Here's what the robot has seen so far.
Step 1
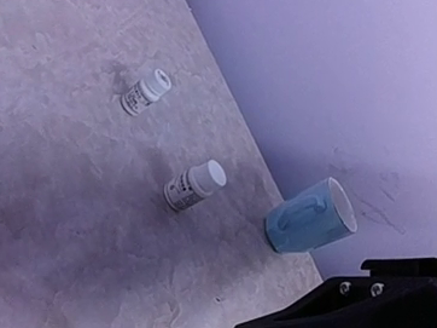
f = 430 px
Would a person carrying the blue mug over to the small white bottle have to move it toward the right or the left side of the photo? left
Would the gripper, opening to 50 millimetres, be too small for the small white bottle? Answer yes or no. no
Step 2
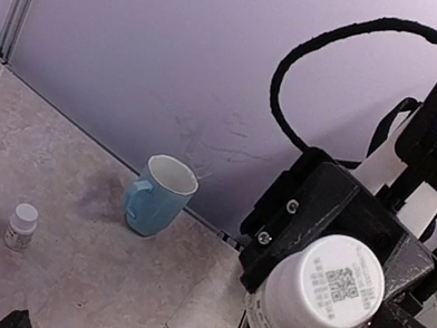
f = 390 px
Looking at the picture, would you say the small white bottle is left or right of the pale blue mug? left
